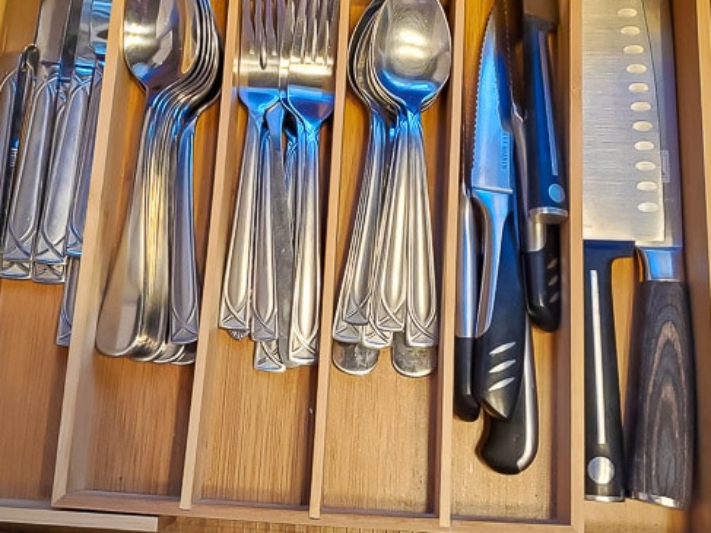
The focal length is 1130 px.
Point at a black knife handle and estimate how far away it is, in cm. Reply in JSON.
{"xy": [603, 376], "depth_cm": 55.1}
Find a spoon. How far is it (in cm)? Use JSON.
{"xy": [156, 78], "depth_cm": 58.1}
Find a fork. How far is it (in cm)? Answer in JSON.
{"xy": [308, 126], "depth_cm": 58.5}
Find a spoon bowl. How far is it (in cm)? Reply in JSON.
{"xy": [410, 45], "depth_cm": 57.8}
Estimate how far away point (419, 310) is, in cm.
55.1
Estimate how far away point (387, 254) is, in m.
0.557
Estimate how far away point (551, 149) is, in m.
0.559
